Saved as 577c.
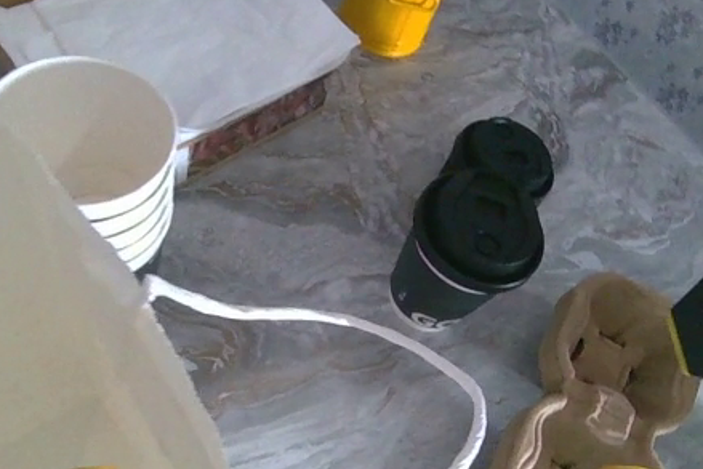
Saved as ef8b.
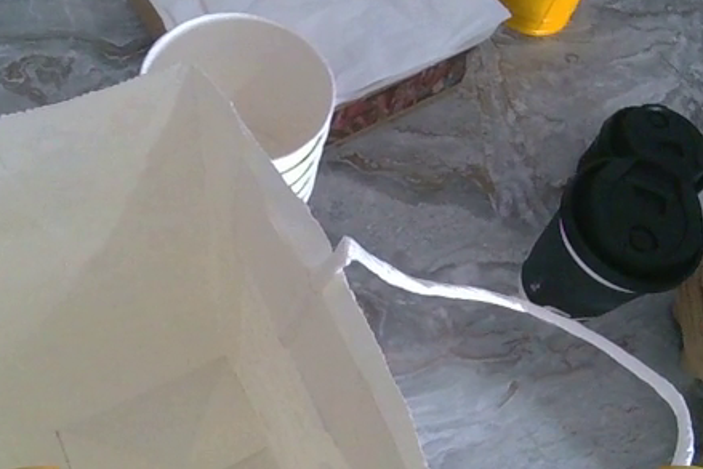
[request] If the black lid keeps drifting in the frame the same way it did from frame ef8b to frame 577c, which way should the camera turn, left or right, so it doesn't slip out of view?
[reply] left
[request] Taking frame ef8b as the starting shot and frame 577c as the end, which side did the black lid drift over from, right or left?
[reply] right
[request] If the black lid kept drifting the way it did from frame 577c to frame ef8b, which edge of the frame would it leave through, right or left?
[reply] right
